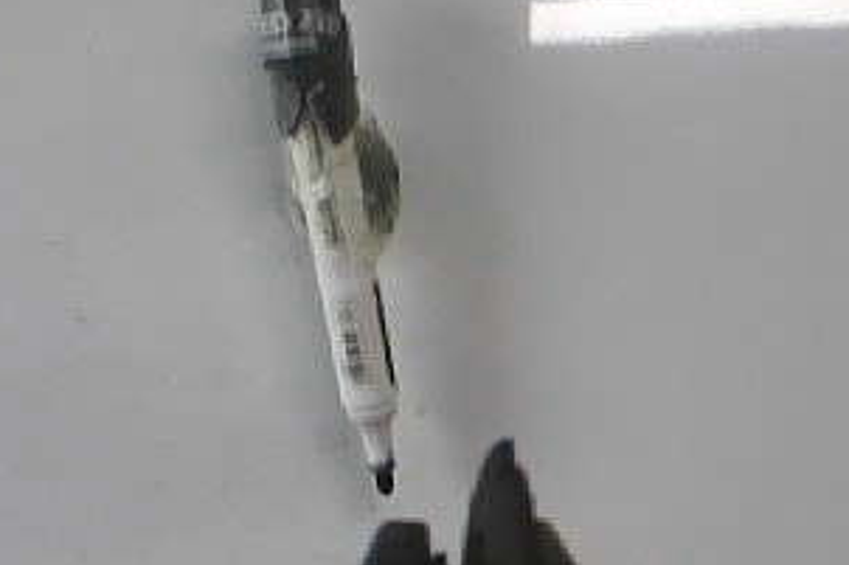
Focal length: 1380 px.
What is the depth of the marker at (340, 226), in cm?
35.7
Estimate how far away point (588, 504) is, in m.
0.373
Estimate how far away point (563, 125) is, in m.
0.356
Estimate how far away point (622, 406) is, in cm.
36.9
